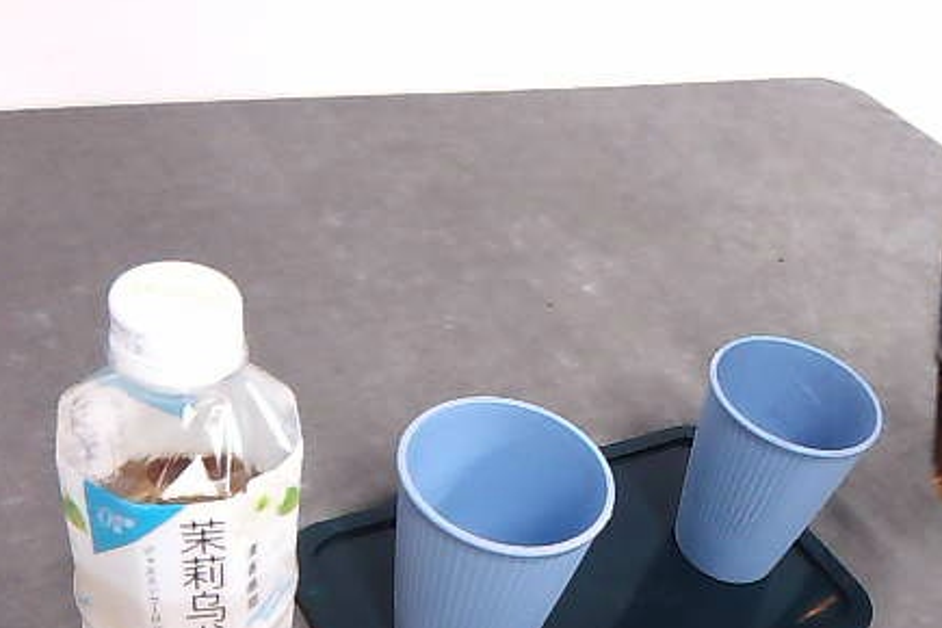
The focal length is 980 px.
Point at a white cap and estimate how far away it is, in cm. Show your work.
Location: (176, 338)
Endpoints: (177, 263), (177, 390)
Apparent size = 390 - 263 = 127 px
Actual size ≈ 3.2 cm
Depth = focal length · actual size / apparent size = 980 · 3.2 / 127 = 24.7 cm
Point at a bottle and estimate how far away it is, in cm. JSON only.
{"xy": [180, 447], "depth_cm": 25.2}
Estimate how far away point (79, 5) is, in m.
0.645
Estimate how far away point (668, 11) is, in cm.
94.5
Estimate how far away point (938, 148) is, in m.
1.060
